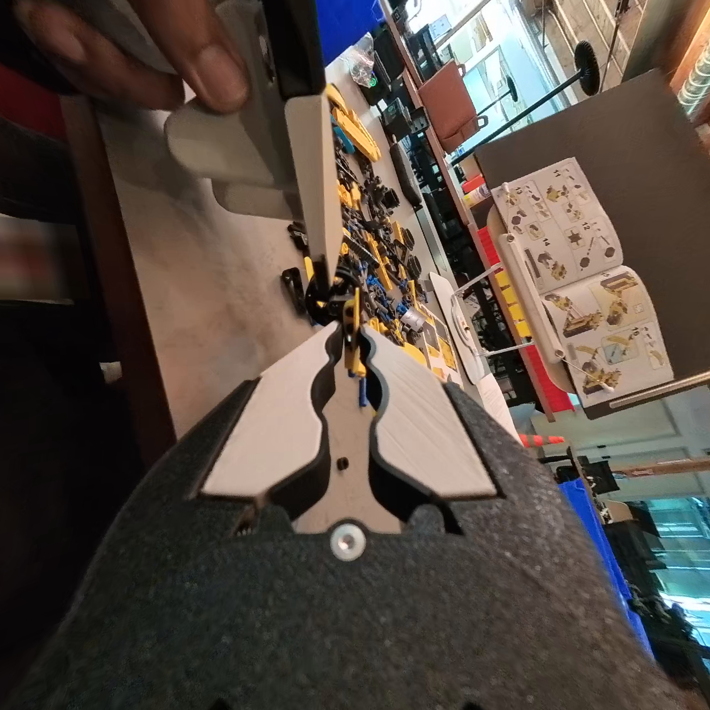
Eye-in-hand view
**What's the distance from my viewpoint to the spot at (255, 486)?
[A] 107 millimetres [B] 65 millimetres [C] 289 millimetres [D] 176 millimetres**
B

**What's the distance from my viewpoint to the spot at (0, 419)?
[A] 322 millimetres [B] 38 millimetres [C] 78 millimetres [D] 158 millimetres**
D

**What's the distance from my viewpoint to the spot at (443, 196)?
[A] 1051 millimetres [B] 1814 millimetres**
B

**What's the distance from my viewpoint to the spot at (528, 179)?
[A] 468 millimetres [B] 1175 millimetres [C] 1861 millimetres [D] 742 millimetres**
A

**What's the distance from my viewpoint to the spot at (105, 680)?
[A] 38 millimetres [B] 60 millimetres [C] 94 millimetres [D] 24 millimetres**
A

